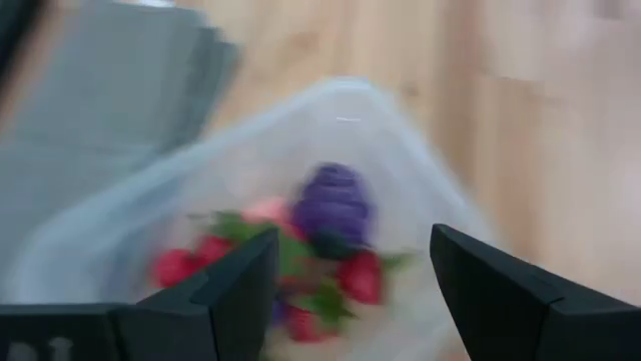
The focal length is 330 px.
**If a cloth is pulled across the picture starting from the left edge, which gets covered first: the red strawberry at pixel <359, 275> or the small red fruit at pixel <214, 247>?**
the small red fruit

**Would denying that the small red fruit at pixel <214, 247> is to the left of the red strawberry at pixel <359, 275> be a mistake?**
yes

